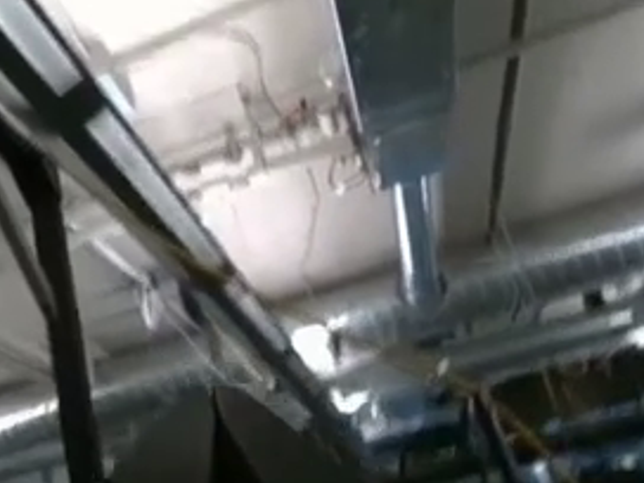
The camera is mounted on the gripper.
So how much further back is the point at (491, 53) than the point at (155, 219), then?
Close to 116 cm.
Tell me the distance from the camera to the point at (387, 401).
Somewhere near 561 cm.
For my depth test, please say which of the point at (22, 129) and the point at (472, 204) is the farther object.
My answer is the point at (472, 204).
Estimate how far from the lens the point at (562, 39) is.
About 333 cm from the camera.
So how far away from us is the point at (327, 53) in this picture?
It's roughly 299 cm from the lens.
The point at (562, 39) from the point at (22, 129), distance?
I get 279 cm.
